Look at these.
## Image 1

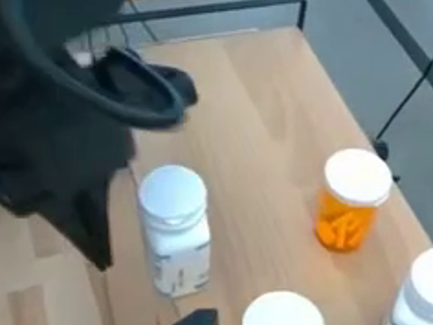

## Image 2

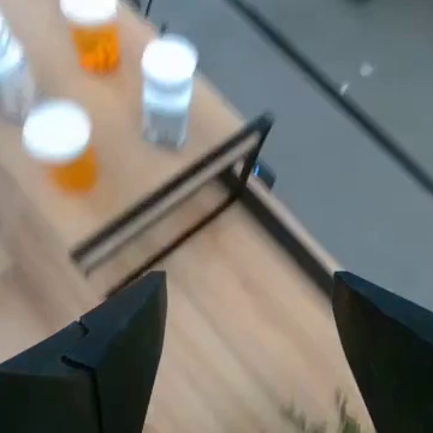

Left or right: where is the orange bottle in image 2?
Left.
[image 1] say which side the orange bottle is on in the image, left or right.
Right.
